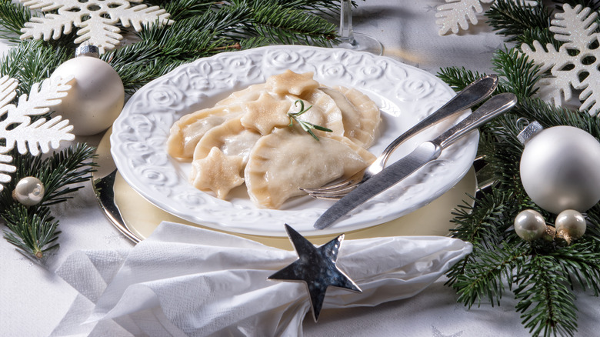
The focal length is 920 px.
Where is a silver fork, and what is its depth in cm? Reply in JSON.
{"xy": [432, 119], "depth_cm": 71.1}
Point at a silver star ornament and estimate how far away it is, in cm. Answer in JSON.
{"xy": [315, 268], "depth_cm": 56.3}
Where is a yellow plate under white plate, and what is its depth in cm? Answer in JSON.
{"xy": [402, 225], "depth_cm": 63.7}
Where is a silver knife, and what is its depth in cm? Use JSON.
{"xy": [415, 159], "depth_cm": 66.0}
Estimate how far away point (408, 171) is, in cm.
64.9
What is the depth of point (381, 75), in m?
0.79
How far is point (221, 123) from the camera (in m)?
0.72
